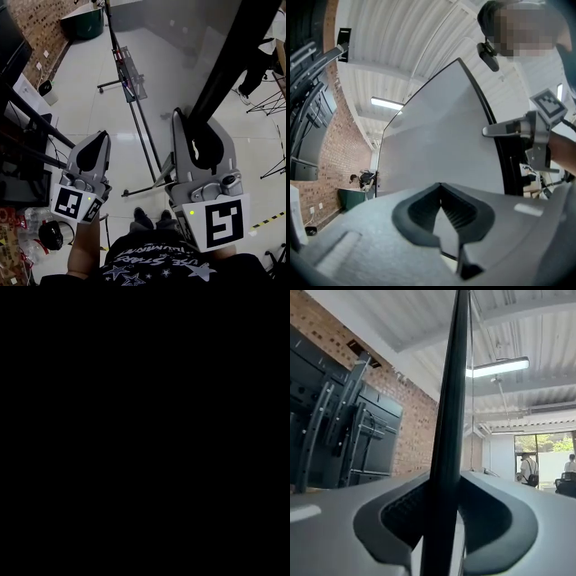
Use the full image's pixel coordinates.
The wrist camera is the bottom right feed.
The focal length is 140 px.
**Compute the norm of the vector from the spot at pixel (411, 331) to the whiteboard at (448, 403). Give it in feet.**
6.2

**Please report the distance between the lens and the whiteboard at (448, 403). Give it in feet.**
0.3

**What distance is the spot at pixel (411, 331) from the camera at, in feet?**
4.8

